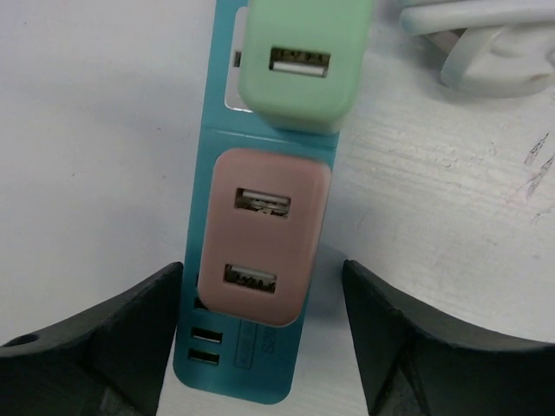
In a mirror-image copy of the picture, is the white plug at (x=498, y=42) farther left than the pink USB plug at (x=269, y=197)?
Yes.
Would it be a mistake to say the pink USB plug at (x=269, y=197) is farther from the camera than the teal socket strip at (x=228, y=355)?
Yes.
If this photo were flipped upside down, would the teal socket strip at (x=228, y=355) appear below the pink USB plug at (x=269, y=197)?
No.
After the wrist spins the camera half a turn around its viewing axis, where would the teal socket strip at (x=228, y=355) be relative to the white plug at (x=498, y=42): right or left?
Right.
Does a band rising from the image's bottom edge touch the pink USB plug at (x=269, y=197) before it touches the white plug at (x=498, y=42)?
Yes.
